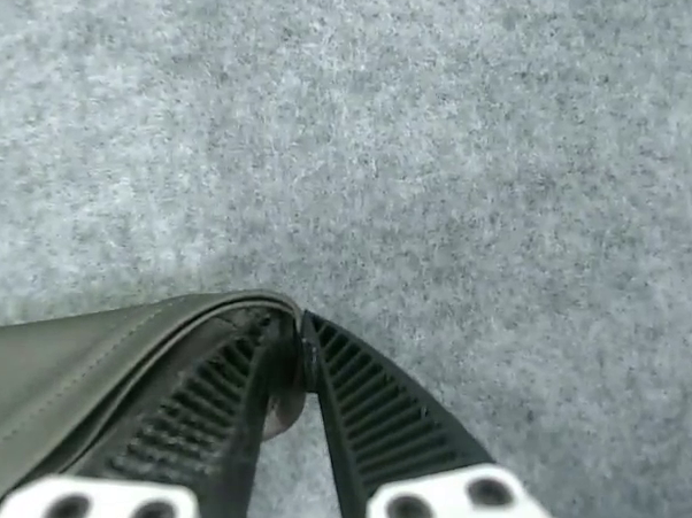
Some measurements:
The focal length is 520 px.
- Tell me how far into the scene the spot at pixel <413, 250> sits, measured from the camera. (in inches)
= 6.2
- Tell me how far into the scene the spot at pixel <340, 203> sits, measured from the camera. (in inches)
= 6.2
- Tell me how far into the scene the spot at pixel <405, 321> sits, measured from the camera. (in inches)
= 6.1
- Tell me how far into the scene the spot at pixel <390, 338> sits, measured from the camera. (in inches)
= 6.1
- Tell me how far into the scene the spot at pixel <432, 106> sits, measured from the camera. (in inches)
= 6.3
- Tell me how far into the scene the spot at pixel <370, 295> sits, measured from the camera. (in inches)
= 6.1
